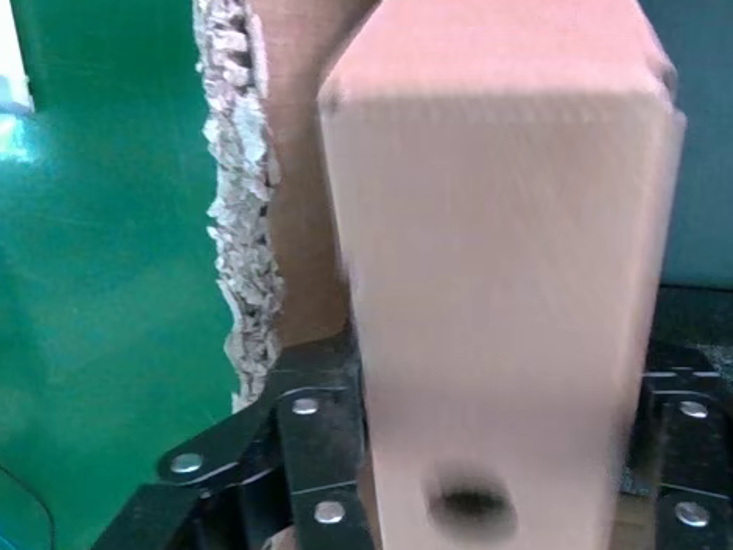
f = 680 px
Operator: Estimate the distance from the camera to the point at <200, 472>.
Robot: About 4.5 inches
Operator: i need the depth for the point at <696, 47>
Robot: About 12.9 inches
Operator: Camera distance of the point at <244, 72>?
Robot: About 7.3 inches
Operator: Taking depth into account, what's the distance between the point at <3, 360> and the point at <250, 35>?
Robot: About 17.0 inches
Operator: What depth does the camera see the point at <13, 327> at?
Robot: About 20.0 inches
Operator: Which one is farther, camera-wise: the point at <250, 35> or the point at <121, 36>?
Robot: The point at <121, 36>
